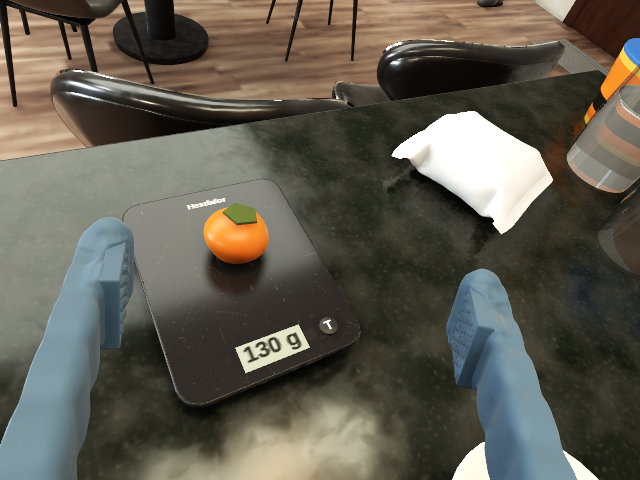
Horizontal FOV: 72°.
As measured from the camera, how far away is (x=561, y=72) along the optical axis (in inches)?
120.47

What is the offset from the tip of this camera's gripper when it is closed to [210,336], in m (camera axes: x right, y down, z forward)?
(-0.085, 0.067, 0.202)

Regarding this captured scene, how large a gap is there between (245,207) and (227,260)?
0.172 feet

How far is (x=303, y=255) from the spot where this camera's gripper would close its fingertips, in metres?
0.274

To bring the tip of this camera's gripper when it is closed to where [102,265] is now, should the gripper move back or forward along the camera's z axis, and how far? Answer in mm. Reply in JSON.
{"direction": "back", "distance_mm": 41}

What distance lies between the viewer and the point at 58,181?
1.546 ft

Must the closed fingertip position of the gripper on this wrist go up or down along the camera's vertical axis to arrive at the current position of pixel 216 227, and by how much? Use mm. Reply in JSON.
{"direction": "up", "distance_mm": 27}

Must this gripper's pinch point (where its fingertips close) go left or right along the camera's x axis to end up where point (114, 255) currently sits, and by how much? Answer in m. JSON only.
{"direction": "left", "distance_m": 0.058}

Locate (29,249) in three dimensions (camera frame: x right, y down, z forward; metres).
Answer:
(-0.273, 0.009, 0.416)

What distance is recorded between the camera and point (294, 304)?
1.354 ft

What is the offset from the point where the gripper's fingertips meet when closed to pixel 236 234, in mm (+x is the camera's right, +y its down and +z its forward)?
(-66, -21, 218)

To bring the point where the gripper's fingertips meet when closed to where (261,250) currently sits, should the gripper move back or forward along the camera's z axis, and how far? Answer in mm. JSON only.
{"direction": "forward", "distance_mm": 233}

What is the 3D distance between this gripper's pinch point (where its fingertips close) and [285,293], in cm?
24.6

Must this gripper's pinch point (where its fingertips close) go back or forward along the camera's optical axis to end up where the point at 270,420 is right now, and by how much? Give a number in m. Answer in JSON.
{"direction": "forward", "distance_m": 0.186}

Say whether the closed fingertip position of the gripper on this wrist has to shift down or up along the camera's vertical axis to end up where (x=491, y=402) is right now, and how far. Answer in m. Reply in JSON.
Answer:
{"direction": "down", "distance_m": 0.031}

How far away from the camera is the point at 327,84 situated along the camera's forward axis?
7.918ft

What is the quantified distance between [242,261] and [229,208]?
0.165ft

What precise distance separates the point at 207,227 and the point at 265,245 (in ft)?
0.181

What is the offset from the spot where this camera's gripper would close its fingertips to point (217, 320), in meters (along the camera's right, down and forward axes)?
(-0.082, 0.055, 0.212)

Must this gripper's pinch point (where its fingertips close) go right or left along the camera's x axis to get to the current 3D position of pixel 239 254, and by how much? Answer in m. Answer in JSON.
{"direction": "left", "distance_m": 0.064}
